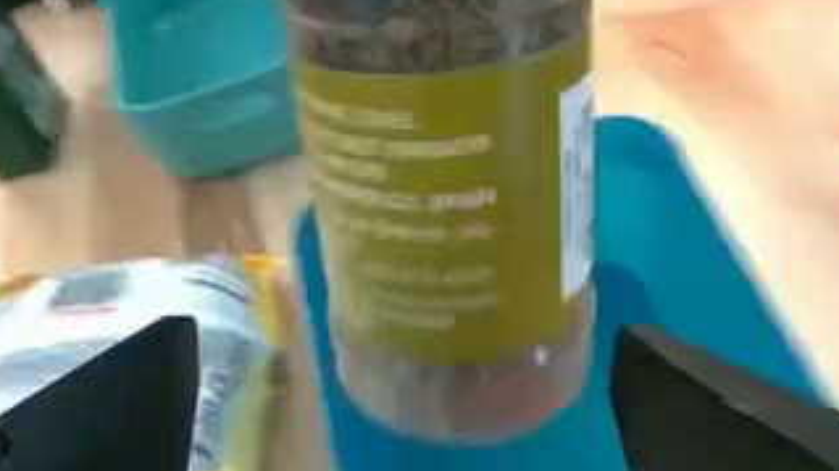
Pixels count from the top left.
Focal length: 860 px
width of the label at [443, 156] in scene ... 4.0 centimeters
